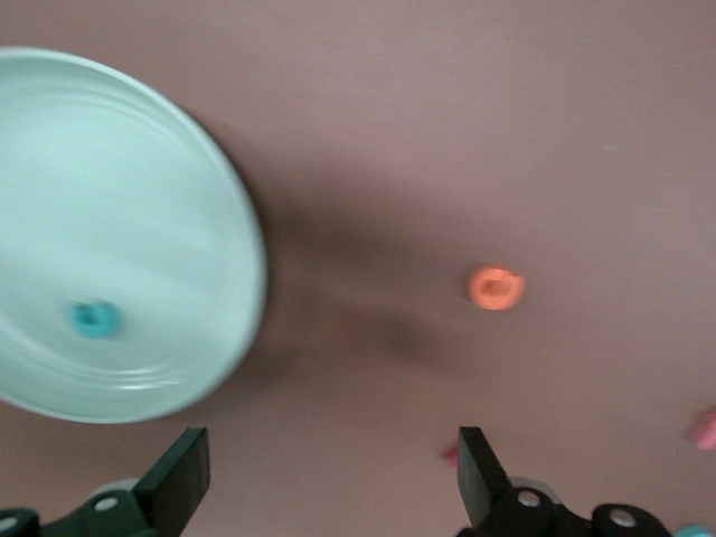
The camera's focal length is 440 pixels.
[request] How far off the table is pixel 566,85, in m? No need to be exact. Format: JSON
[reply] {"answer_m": 0.00}
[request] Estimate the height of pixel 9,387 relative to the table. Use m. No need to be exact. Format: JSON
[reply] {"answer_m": 0.02}
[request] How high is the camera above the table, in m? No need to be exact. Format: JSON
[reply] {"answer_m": 0.24}
